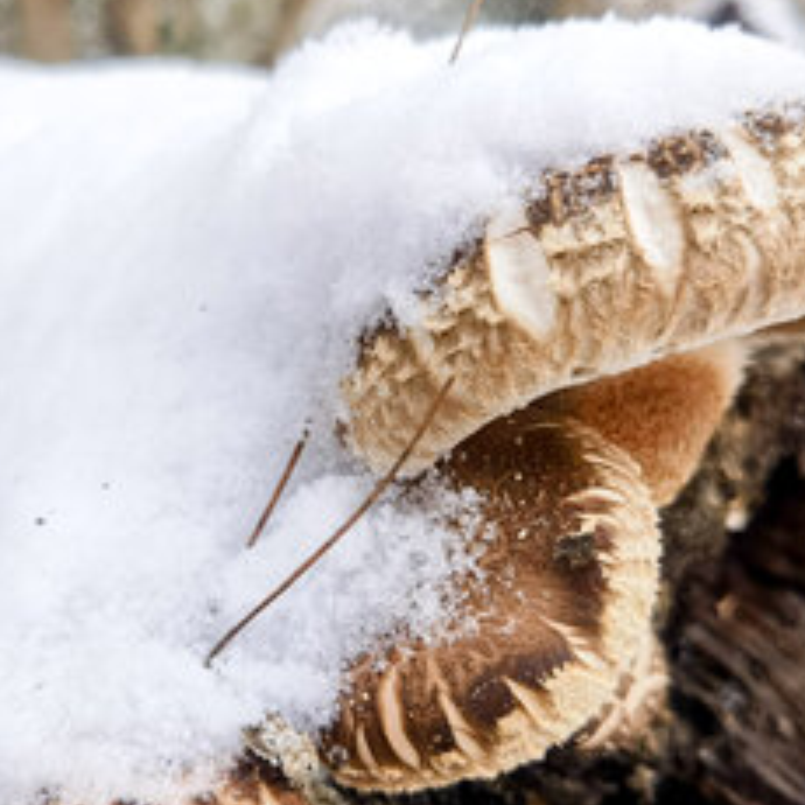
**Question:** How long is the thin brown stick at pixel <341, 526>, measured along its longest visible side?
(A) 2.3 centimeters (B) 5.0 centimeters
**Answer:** B

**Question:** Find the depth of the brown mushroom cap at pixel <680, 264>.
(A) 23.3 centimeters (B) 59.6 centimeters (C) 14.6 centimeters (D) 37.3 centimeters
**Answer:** C

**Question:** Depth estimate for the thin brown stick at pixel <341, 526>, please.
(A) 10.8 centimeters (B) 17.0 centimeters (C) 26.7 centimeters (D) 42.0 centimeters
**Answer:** B

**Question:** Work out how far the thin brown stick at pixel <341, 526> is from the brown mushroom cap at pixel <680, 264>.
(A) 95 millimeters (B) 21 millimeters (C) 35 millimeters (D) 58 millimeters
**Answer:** D

